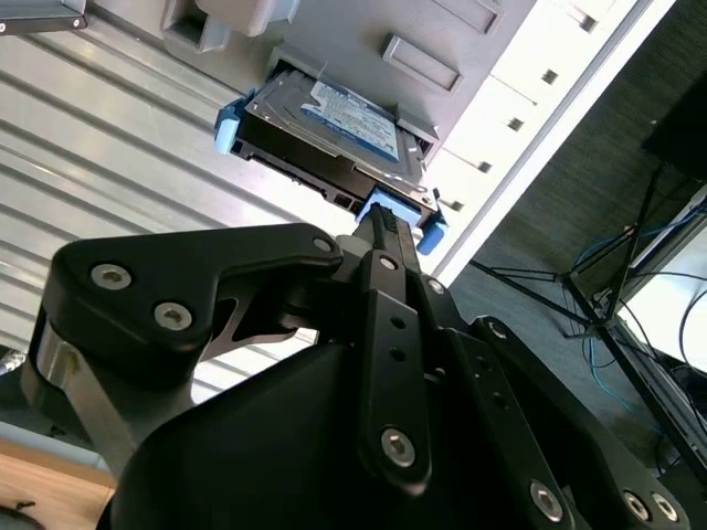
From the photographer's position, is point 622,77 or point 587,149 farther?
point 587,149

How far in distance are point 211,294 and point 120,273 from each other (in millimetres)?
16

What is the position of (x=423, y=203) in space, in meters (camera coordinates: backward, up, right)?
(-0.207, 0.028, 0.034)

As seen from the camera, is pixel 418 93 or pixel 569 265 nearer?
pixel 418 93

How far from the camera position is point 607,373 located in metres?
1.567

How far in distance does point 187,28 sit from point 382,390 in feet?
0.968

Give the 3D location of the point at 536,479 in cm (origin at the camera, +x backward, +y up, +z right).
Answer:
(-6.6, -3.3, 2.8)

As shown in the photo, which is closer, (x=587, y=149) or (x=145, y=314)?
(x=145, y=314)

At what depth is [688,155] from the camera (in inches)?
39.42

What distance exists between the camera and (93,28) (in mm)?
314

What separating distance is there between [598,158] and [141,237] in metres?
1.320

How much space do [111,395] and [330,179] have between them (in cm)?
15.2

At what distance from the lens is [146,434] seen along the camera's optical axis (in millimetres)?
64

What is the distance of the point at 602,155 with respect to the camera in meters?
1.161

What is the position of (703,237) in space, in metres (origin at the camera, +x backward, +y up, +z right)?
(-1.124, 0.064, 0.913)

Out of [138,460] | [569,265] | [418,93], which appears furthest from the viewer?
[569,265]

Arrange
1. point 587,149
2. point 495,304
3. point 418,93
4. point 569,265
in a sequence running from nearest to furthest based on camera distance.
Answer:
1. point 418,93
2. point 587,149
3. point 569,265
4. point 495,304

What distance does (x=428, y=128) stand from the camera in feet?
1.038

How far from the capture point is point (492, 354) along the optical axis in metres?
0.095

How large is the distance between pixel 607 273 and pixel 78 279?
58.69 inches

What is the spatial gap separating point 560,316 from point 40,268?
57.06 inches

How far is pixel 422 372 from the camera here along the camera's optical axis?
0.268ft

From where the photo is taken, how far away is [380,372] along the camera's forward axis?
76 mm
